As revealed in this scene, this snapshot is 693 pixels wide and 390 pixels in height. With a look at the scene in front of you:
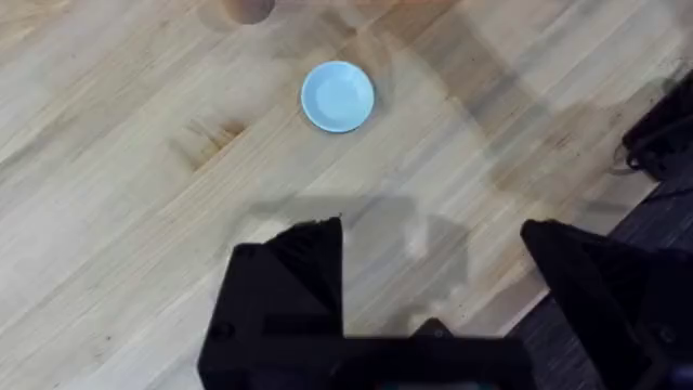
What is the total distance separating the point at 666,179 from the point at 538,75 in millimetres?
190

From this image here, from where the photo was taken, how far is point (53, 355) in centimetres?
40.1

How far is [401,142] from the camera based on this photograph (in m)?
0.441

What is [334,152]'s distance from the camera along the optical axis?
0.435 m

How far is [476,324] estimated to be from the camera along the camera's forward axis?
43.5 centimetres

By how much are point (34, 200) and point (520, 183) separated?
52.4cm

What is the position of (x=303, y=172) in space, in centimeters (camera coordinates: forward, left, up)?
(43.1, 4.3, 2.9)

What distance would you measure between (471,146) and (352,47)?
175mm

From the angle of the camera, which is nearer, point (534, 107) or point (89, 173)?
point (89, 173)

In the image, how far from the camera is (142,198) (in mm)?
417

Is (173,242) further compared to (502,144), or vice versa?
(502,144)

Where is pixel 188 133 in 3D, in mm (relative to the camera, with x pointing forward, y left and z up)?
(425, 166, 70)

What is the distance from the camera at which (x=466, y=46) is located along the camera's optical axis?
454mm

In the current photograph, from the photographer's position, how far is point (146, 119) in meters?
0.423

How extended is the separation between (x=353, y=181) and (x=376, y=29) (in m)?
0.175

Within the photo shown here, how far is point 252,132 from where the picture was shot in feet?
1.411

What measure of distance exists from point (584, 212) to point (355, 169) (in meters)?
0.267

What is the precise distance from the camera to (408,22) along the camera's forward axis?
451 millimetres

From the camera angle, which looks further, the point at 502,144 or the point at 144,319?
the point at 502,144

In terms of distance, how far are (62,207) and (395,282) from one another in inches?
14.19

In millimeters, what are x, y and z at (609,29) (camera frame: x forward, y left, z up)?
(467, -315, 201)
